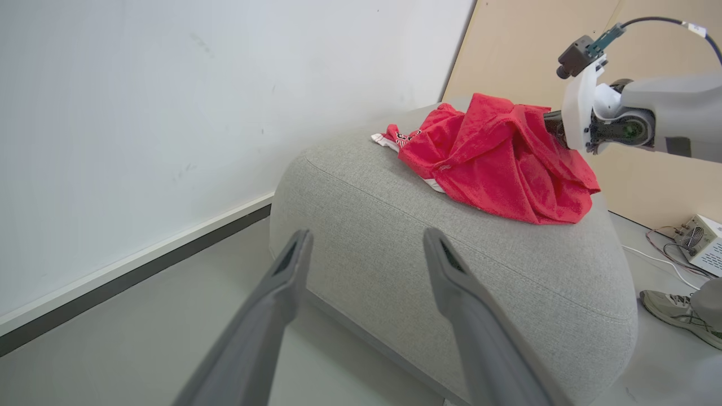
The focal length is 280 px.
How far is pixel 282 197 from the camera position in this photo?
1.492 ft

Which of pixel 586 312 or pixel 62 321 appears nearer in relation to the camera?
pixel 586 312

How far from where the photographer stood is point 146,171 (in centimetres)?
46.3

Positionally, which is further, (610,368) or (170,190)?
(170,190)

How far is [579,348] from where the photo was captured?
30.5cm

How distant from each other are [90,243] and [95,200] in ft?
0.26

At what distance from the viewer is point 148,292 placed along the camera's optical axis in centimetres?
52.8

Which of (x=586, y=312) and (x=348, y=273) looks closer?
(x=586, y=312)

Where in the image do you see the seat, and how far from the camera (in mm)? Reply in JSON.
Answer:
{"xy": [507, 265], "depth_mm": 333}

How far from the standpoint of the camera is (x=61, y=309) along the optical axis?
1.412ft

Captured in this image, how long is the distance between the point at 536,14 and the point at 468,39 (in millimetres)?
304

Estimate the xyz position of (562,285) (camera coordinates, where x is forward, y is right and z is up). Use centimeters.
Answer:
(31.8, 23.6, -8.4)

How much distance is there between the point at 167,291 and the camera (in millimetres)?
540

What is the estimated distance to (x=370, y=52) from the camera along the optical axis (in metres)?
0.84

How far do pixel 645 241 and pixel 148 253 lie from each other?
1.87 m

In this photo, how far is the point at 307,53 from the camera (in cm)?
63.8

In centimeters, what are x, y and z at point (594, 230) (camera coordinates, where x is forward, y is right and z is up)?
(38.4, 33.2, -2.3)

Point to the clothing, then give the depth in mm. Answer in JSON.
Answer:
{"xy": [496, 163], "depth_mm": 352}

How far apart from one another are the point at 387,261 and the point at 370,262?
2.6 centimetres

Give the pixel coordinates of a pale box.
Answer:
(705, 242)
